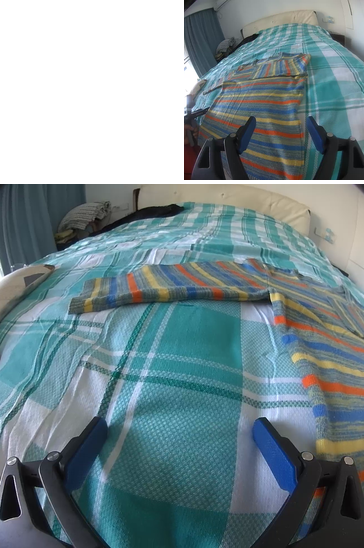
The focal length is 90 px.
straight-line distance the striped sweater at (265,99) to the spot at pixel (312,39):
746 millimetres
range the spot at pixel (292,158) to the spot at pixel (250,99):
192 millimetres
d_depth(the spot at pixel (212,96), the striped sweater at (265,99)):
152 millimetres
